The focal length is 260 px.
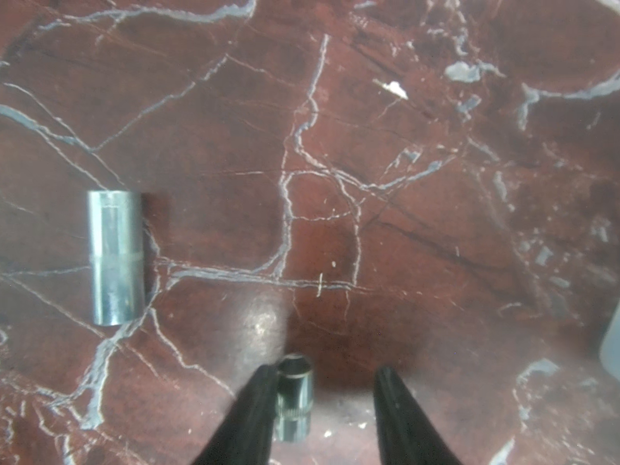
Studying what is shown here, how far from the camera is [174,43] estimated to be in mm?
109

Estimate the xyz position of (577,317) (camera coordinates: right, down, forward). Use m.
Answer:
(0.108, 0.032, 0.100)

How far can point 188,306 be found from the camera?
0.12 m

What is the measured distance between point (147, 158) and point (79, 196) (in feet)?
0.11

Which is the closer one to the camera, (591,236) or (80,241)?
(591,236)

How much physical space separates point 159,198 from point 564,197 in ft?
0.54

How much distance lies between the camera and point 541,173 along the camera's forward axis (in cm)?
9.8

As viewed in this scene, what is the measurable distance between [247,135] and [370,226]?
0.201 ft

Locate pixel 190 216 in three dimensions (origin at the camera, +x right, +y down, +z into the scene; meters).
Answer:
(-0.050, -0.006, 0.114)

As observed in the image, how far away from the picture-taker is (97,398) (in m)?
0.12

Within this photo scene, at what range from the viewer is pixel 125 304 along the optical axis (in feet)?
0.35

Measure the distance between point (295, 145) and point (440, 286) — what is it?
8.0 cm

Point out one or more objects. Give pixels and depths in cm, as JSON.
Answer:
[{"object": "short steel socket", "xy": [294, 403], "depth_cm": 10.6}, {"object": "longer socket", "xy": [115, 257], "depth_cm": 10.3}]

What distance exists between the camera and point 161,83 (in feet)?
0.36

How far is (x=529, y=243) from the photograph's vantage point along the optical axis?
0.10 metres

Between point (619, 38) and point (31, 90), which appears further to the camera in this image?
point (31, 90)

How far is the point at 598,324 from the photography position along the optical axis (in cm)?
10.0
